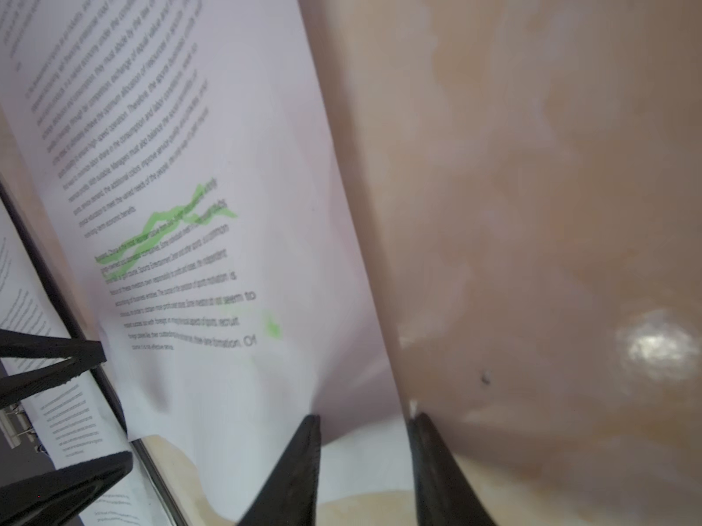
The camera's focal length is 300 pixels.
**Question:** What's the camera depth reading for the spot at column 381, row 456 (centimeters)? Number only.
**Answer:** 10.0

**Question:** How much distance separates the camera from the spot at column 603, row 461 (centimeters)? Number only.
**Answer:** 6.5

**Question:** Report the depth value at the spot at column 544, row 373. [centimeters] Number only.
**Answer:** 6.7

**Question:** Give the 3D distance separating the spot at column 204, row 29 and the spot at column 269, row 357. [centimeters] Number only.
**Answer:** 9.9

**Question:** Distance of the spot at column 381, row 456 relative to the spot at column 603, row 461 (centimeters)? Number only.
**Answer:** 6.2

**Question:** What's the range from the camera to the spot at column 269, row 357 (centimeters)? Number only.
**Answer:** 11.3

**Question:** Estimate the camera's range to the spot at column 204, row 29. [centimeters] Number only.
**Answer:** 8.6

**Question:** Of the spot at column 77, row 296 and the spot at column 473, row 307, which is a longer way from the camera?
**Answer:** spot at column 77, row 296

